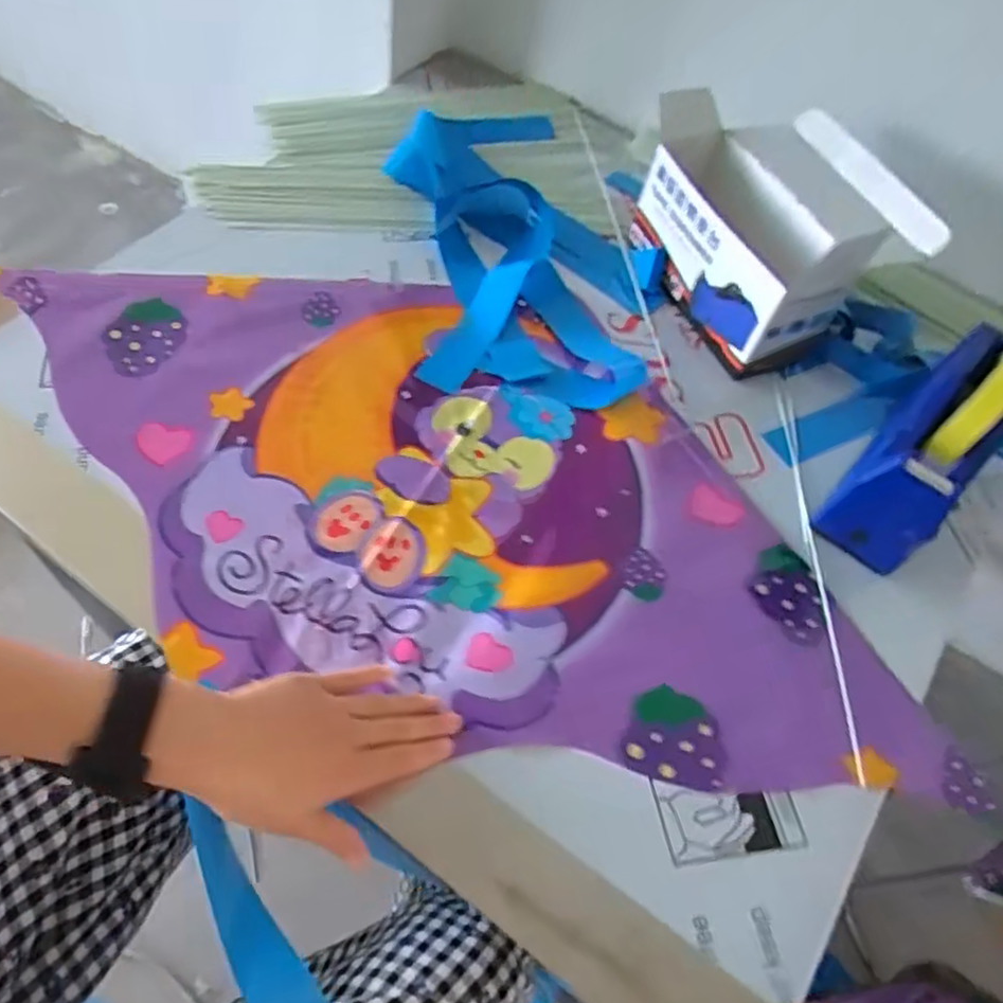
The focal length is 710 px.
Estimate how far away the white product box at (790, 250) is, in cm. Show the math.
Edge pixels: (662, 94), (832, 323)
True span ≈ 26.8 cm
Span in pixels = √((832 − 662)² + (323 − 94)²) = 285 px
Depth = focal length × true span ÷ span in pixels = 710 × 26.8 ÷ 285 = 66.8 cm
